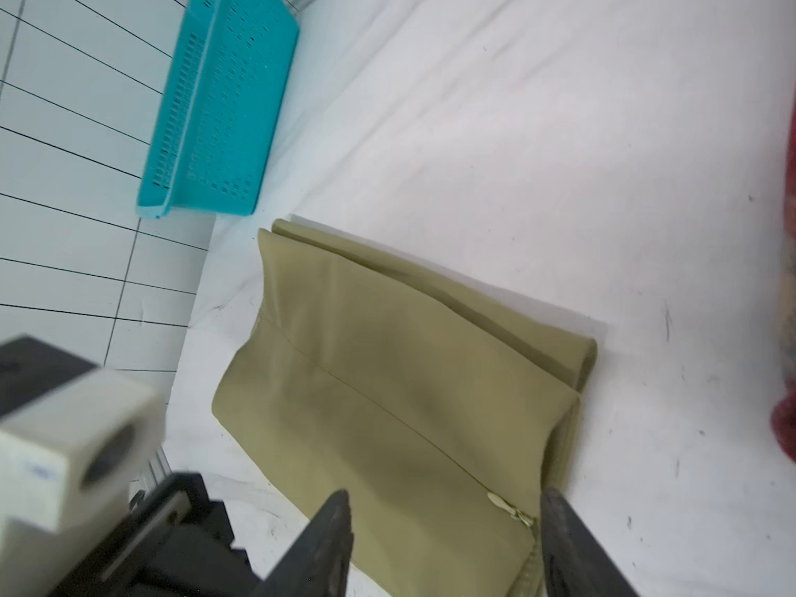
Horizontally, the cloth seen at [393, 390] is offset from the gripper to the left.
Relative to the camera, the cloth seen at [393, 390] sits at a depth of 25 cm.
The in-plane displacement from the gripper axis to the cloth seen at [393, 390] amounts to 4 cm to the left and 7 cm down.
